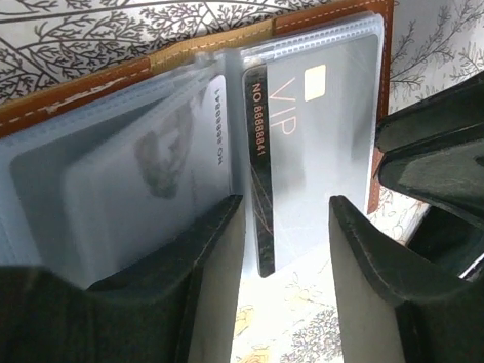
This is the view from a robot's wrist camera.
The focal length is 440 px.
Ignoring sideways offset, the grey plastic VIP credit card at (309, 139) is ahead of the fingertips along the tool axis by 0.018m.
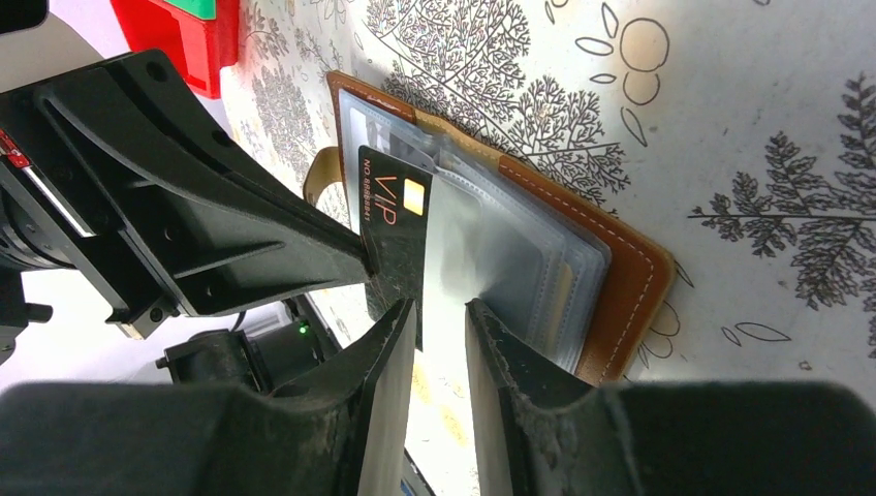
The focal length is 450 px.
Ignoring sideways offset, the black card at (386, 217) is ahead of the fingertips along the tool axis by 0.033m.
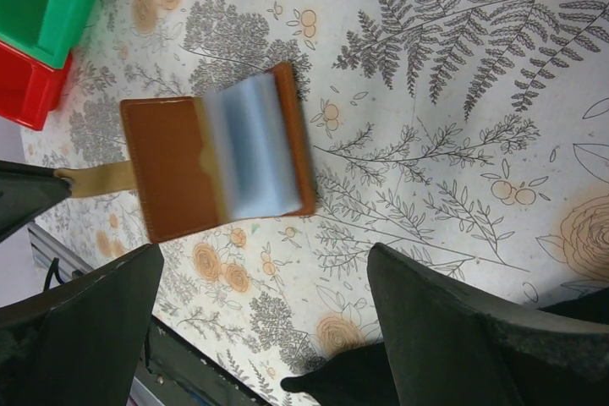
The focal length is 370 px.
Ignoring sideways offset, the narrow tan strip is ahead of the fingertips along the tool axis by 0.084m.
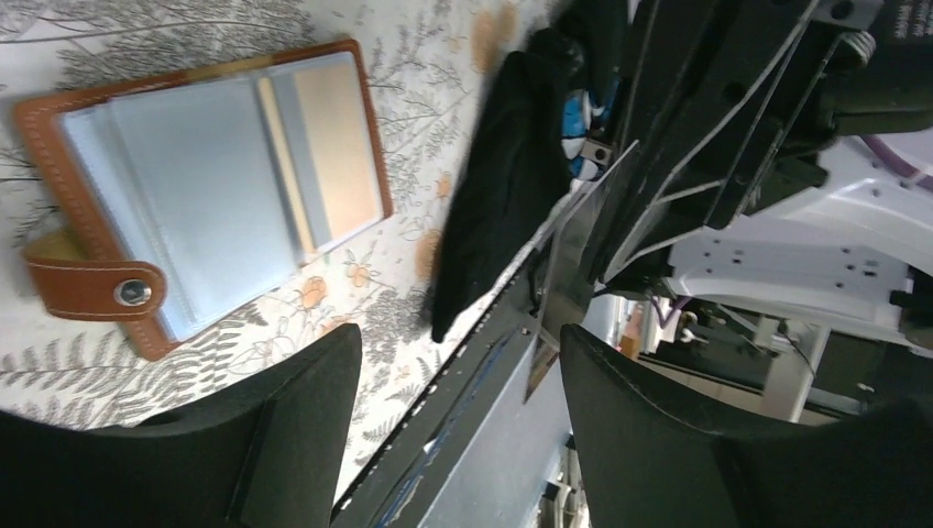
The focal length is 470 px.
Ignoring sideways offset, the beige-orange card at (336, 143) is ahead of the fingertips along the tool axis by 0.125m.
